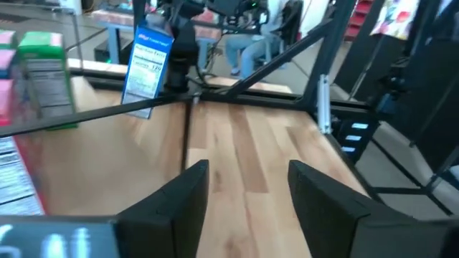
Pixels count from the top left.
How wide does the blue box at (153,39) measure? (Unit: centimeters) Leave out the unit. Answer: 4.6
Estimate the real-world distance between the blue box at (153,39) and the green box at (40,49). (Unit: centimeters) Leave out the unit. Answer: 14.1
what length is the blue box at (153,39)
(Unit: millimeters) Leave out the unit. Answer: 114
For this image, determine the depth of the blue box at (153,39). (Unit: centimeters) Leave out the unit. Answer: 29.2
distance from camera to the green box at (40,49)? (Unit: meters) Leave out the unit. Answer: 0.287
